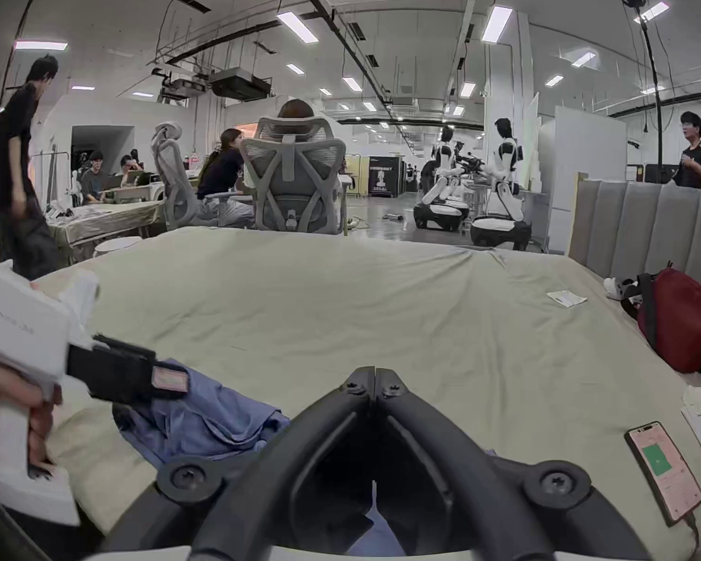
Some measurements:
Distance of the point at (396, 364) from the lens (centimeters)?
About 38.5 centimeters.
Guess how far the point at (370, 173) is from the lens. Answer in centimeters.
673.2 centimeters or so.
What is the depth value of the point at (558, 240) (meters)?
I'd estimate 2.415 meters.
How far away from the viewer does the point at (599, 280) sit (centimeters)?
I'd say 62.7 centimeters.
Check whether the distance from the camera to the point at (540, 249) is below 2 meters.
No
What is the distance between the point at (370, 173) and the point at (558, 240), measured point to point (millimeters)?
5322 millimeters
